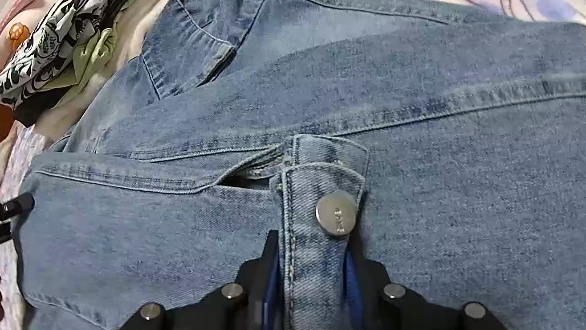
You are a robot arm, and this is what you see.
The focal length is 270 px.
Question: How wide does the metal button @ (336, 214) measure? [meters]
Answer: 0.017 meters

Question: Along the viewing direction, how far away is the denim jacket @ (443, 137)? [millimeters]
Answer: 120 millimeters

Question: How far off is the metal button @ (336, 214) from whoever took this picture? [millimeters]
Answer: 108 millimeters

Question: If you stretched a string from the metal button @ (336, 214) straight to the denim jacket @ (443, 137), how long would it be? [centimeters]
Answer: 6.4 centimeters

